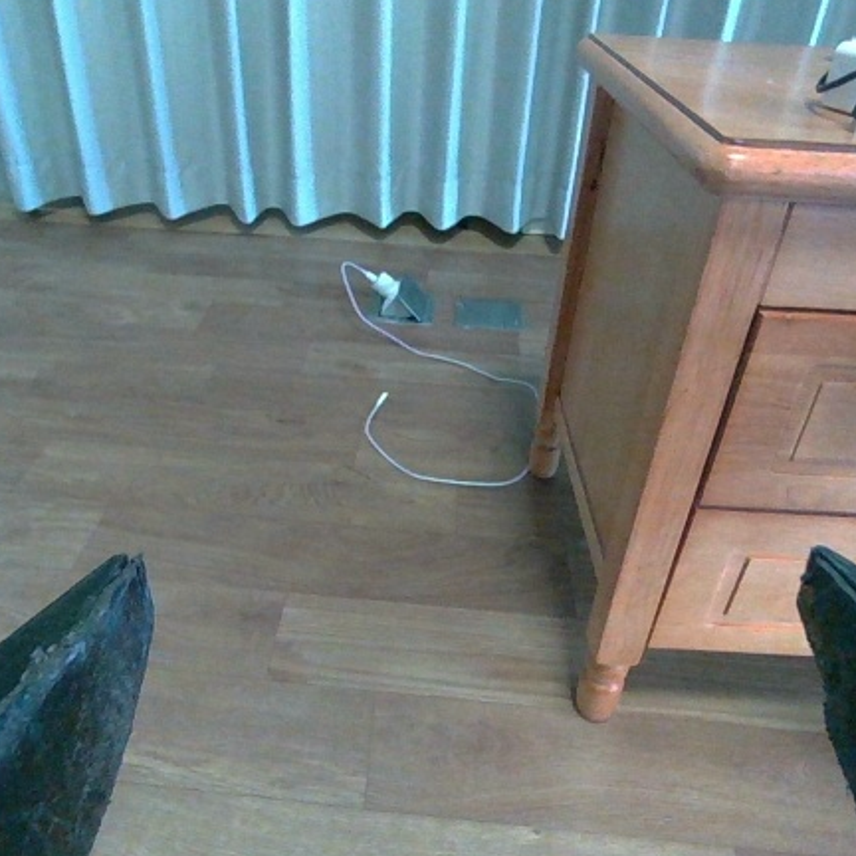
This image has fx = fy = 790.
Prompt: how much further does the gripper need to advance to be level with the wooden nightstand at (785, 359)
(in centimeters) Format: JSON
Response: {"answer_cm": 35.6}

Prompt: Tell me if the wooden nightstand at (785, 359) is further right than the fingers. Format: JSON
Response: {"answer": true}

